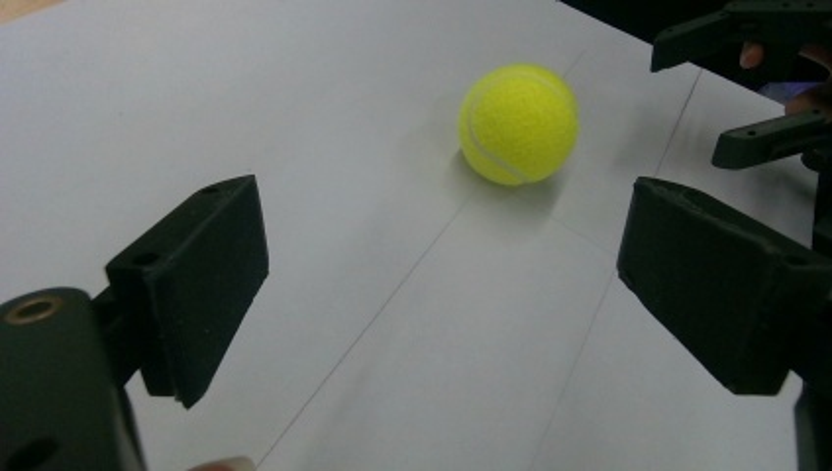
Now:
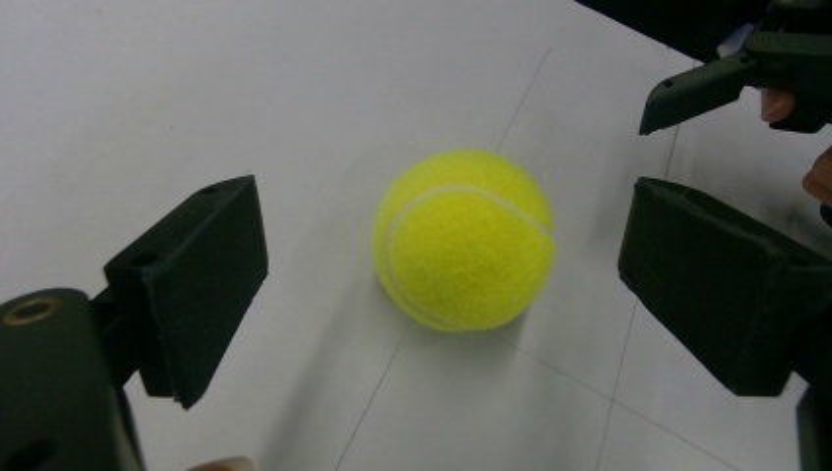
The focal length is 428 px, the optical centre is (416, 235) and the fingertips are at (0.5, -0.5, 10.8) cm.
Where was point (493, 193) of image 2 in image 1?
[540, 76]
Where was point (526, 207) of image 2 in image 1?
[561, 89]
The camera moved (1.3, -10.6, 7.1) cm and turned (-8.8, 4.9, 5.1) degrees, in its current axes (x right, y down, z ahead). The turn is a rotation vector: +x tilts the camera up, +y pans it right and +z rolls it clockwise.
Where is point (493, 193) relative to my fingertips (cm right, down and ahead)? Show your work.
In image 1: (540, 76)
Lens distortion: small
With the camera's turn undone = (540, 76) rotated by (8.8, -4.9, -5.1) degrees = (491, -9)
Disparity in y = -9 − 193 = -202 px
Pixels from centre = -9 − 235 = -244 px
Depth = (focal length × move down − pixels from centre × move ahead) ÷ disparity = (428 × (-10.6) − (-244) × 7.1) ÷ (-202) = (-4536.8 − (-1732.4)) ÷ (-202) = -2804.4 ÷ (-202) = 13.9 cm
Right of the camera = (x − centre x) × depth ÷ focal length = (493 − 416) × 13.9 ÷ 428 = 2.5 cm
Down from the camera = (y − centre y) × depth ÷ focal length = (193 − 235) × 13.9 ÷ 428 = -1.4 cm
Offset = (right, down, depth) − fingertips = (2.5, -1.4, 13.9) − (0.5, -0.5, 10.8) = (2.0, -0.9, 3.1) cm
Between the fingers? no
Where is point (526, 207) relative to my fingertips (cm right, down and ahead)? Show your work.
In image 1: (561, 89)
Lens distortion: small
With the camera's turn undone = (561, 89) rotated by (8.8, -4.9, -5.1) degrees = (513, 4)
Disparity in y = 4 − 207 = -203 px
Pixels from centre = 4 − 235 = -231 px
Depth = (focal length × move down − pixels from centre × move ahead) ÷ disparity = (428 × (-10.6) − (-231) × 7.1) ÷ (-203) = (-4536.8 − (-1640.1)) ÷ (-203) = -2896.7 ÷ (-203) = 14.3 cm
Right of the camera = (x − centre x) × depth ÷ focal length = (526 − 416) × 14.3 ÷ 428 = 3.7 cm
Down from the camera = (y − centre y) × depth ÷ focal length = (207 − 235) × 14.3 ÷ 428 = -0.9 cm
Offset = (right, down, depth) − fingertips = (3.7, -0.9, 14.3) − (0.5, -0.5, 10.8) = (3.2, -0.4, 3.5) cm
Between the fingers? no
